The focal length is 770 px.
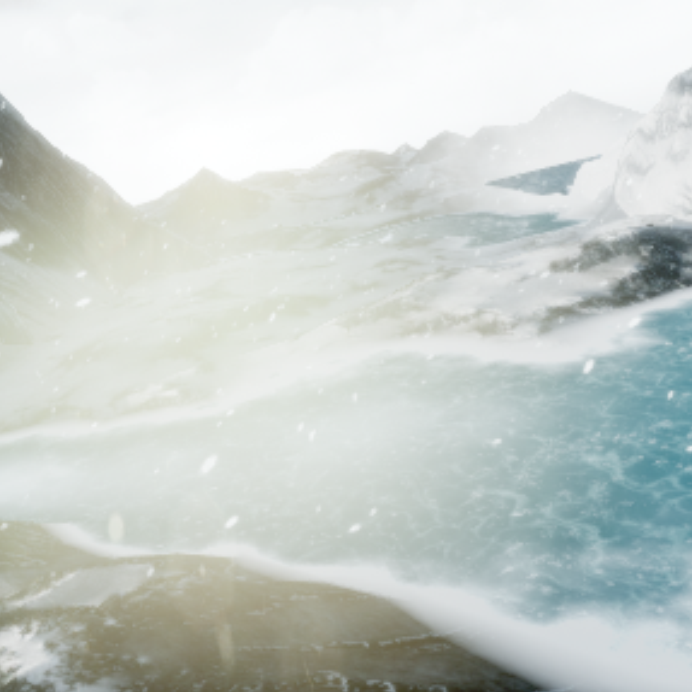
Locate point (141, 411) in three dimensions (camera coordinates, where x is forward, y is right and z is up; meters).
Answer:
(12.86, -3.46, -1.06)

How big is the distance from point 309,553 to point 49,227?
19977 millimetres

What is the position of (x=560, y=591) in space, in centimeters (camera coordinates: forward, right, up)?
(690, 162, -187)

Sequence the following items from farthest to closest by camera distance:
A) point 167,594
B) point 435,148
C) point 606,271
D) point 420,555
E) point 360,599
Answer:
point 435,148 → point 606,271 → point 420,555 → point 360,599 → point 167,594

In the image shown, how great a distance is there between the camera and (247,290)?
21.4 meters

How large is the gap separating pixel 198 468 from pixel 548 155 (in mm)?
37792

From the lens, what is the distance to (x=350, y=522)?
868 cm

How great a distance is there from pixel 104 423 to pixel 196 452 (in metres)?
2.21

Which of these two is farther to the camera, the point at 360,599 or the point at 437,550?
the point at 437,550

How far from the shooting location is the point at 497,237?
78.0ft

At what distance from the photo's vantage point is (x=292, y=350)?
14748mm

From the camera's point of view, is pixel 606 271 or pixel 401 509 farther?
pixel 606 271

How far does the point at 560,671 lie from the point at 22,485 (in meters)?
8.38

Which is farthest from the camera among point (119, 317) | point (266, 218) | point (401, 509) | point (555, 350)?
point (266, 218)

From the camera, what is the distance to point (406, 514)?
865 cm

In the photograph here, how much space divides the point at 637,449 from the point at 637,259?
6.66m

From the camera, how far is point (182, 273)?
89.0 ft

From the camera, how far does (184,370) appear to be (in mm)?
14395

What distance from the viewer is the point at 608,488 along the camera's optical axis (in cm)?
851

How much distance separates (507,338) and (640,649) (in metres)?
7.30

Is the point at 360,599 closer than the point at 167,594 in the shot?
No

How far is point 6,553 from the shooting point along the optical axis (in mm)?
7596

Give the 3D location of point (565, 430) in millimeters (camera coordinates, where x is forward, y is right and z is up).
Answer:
(9997, 2501, -907)
